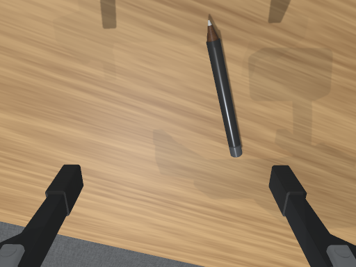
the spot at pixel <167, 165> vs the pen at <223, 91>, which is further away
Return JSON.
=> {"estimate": "spot at pixel <167, 165>"}
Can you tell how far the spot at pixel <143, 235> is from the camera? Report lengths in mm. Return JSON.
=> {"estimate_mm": 302}
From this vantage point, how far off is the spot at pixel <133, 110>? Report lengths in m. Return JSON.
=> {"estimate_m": 0.243}
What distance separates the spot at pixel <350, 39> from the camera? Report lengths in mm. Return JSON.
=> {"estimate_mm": 227}
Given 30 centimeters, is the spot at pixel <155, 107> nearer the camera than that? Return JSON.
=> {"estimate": true}
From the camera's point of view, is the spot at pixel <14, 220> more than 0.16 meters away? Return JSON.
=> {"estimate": true}
